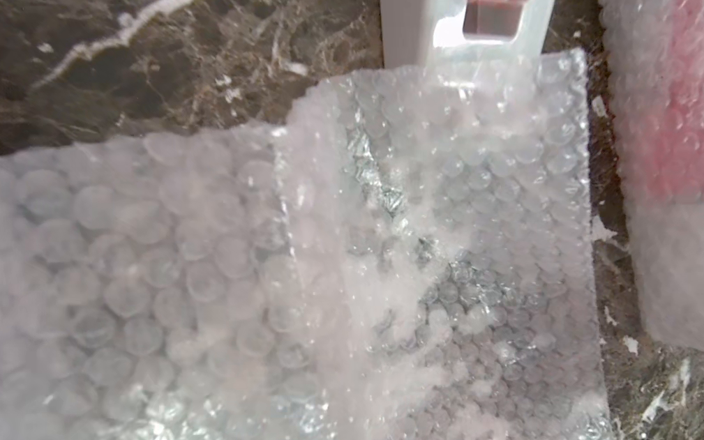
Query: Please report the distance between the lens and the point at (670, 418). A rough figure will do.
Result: 26 cm
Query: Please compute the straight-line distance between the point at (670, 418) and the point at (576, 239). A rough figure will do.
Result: 13 cm
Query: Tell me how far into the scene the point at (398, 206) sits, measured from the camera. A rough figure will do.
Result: 20 cm
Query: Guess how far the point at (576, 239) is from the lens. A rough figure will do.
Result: 23 cm
